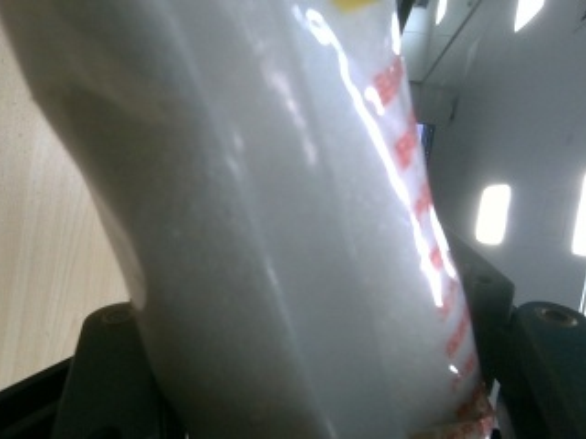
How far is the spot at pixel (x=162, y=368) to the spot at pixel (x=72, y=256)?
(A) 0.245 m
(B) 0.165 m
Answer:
A
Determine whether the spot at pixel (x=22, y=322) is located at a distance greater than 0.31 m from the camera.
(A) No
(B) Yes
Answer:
A
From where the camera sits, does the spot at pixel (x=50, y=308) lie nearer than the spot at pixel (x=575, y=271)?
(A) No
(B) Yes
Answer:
B
